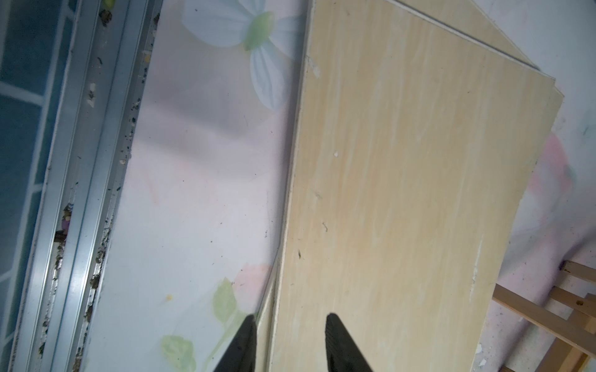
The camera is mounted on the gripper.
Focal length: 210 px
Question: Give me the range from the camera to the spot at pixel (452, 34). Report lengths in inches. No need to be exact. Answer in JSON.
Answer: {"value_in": 8}

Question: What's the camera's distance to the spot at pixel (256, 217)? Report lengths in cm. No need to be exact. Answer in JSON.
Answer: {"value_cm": 18}

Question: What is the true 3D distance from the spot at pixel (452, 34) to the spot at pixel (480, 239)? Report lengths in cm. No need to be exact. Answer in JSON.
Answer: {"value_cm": 22}

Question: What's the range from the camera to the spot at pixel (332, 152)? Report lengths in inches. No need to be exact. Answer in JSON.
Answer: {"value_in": 7}

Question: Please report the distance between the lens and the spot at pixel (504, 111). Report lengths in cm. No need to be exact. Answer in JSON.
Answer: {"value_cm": 24}

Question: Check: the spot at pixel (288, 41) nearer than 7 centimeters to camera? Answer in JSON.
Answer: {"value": false}

